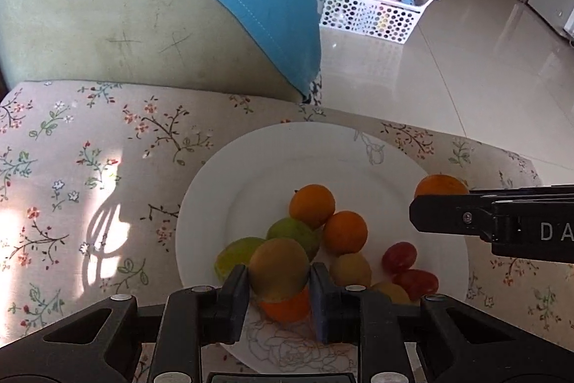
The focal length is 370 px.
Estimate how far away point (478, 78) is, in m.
1.149
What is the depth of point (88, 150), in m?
0.270
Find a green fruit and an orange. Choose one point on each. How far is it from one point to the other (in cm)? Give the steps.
Green fruit: pixel (287, 227), depth ~ 22.2 cm
Orange: pixel (346, 227), depth ~ 23.0 cm
Difference in the image plane ~ 3.7 cm
Depth difference = 23.0 - 22.2 = 0.8 cm
Distance = sqrt(difference in the image plane**2 + depth difference**2) = sqrt(3.7**2 + 0.8**2) = 3.8 cm
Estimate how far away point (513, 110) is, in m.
1.069
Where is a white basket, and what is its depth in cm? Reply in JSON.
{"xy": [351, 12], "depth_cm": 109.2}
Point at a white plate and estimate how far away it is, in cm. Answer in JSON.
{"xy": [244, 189], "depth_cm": 26.2}
